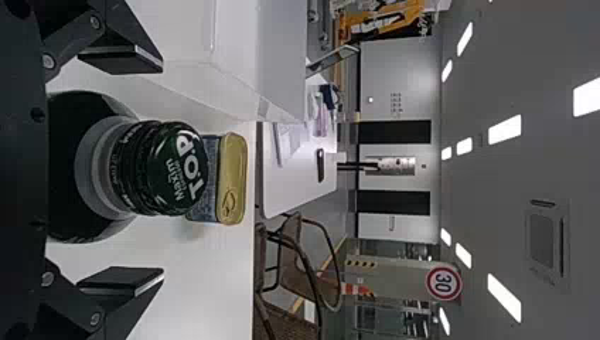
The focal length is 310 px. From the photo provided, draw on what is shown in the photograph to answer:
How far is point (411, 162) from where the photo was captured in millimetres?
7457

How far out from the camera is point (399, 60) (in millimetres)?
7488

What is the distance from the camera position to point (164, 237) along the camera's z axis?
321 mm

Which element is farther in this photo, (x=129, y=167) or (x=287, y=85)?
(x=287, y=85)

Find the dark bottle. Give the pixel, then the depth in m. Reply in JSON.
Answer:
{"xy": [67, 170], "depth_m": 0.111}

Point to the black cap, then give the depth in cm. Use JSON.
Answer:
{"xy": [163, 166], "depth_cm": 11.7}

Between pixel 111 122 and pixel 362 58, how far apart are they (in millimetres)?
8084

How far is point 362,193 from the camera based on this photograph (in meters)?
7.739

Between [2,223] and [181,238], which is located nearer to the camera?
[2,223]

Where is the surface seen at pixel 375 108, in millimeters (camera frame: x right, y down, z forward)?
(1756, -1484, 7545)

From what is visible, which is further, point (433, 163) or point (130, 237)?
point (433, 163)

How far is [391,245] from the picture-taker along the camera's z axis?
25.483 feet

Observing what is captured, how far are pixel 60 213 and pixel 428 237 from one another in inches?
327.04

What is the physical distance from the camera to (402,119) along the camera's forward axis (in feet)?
24.568

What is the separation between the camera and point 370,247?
25.380ft

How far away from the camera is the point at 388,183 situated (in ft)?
25.201

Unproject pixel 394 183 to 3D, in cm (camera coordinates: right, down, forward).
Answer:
(224.4, 36.7, 767.1)

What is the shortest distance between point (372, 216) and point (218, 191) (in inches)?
302.89

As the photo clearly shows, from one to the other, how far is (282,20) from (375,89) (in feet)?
24.500
